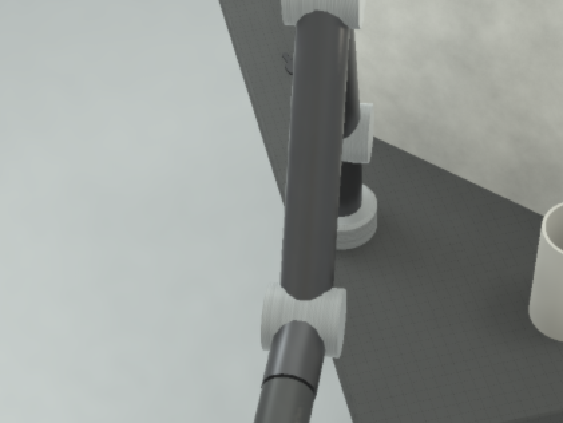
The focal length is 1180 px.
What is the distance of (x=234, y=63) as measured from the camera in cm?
241.0

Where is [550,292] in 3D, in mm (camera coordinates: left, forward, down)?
(-240, 1049, 72)

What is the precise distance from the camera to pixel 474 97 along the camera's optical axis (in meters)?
1.157

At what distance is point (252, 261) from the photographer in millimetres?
2026

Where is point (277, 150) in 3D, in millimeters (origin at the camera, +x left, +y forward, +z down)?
(4, 1285, -66)

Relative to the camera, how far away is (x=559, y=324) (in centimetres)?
106.9

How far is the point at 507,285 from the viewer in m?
1.134

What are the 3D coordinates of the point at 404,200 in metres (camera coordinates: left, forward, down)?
(-0.128, 1.222, -0.012)

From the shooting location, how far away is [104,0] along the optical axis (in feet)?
8.490

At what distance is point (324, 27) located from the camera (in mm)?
906

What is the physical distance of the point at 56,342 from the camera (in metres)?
1.924

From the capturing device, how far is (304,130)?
91.1 centimetres
